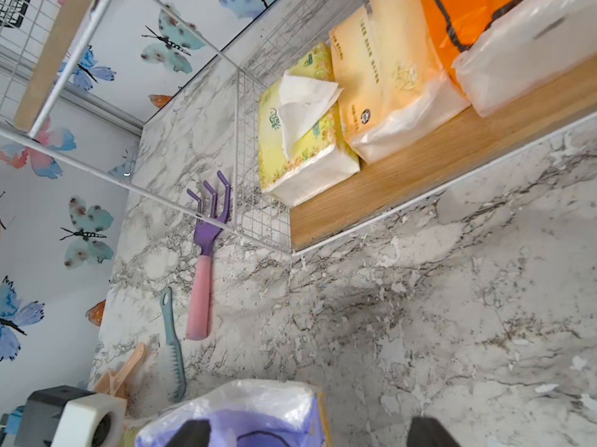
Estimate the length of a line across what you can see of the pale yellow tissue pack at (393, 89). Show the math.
True span ≈ 11.9 cm
Opposite edges: (359, 10), (416, 141)
Span in the image = √((416 − 359)² + (141 − 10)²) = 143 px
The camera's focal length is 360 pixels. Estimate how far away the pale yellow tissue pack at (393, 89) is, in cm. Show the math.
Depth = focal length × true span ÷ span in the image = 360 × 11.9 ÷ 143 = 30.0 cm
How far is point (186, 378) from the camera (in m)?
0.451
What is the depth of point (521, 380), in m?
0.215
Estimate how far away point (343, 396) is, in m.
0.293
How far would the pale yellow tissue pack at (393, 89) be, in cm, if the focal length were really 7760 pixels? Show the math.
Depth = focal length × true span ÷ span in the image = 7760 × 11.9 ÷ 143 = 645.8 cm
